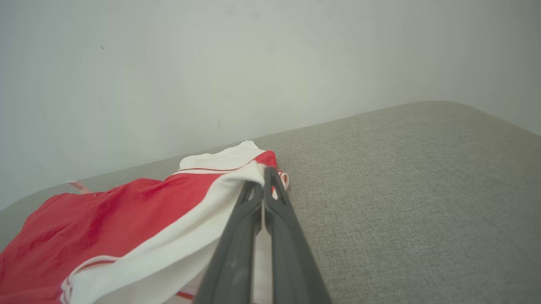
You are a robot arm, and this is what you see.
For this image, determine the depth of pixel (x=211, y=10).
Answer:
approximately 0.423 meters
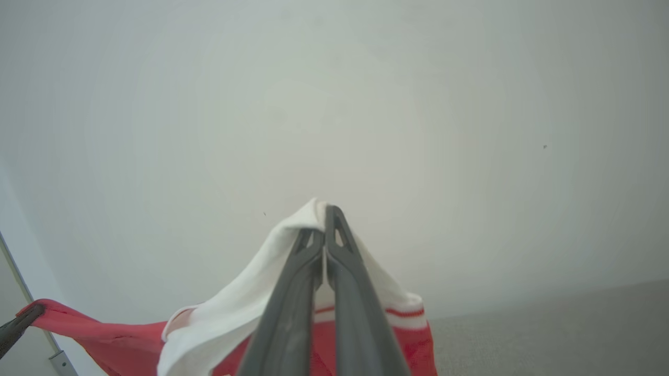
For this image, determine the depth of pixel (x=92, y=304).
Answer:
approximately 0.862 meters
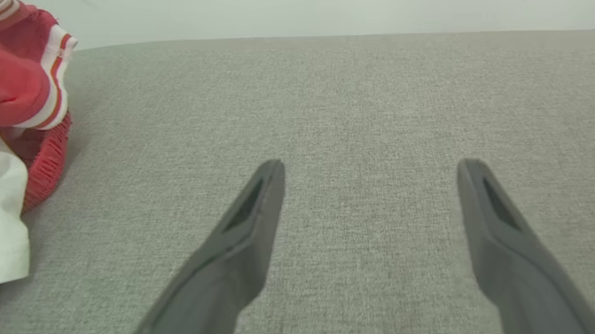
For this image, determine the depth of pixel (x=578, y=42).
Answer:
approximately 0.373 meters
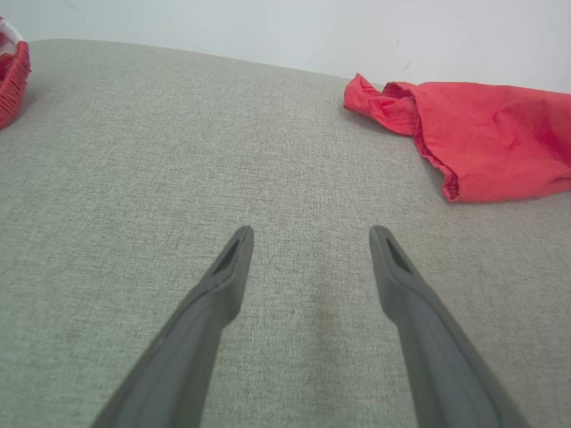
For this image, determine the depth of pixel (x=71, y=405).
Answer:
approximately 0.114 meters
